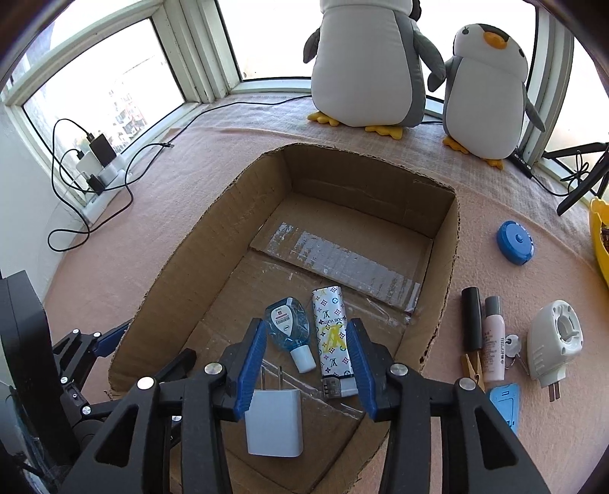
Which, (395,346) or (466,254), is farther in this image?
(466,254)

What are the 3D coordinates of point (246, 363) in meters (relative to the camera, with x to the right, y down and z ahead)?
(-0.022, 0.037, 0.081)

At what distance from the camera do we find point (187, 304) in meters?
0.173

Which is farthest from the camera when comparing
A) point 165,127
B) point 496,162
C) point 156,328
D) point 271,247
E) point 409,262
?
point 165,127

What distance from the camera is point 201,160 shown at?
1.049 ft

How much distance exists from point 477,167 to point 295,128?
0.909 ft

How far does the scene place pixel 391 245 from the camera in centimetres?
19.4

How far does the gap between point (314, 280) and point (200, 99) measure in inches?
23.35

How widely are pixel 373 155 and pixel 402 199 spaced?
123mm

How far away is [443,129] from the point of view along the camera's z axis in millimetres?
291

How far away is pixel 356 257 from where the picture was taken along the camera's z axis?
0.193 metres

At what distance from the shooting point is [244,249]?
213mm

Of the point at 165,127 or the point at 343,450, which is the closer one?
the point at 343,450

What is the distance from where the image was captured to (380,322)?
16.5cm

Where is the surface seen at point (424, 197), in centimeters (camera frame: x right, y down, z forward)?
(9.2, -5.2, 16.2)

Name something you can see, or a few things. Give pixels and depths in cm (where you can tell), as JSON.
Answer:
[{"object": "white charger", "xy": [274, 422], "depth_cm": 12.0}, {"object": "penguin plushies", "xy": [365, 65]}]

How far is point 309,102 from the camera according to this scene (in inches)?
14.78

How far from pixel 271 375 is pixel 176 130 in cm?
53.6
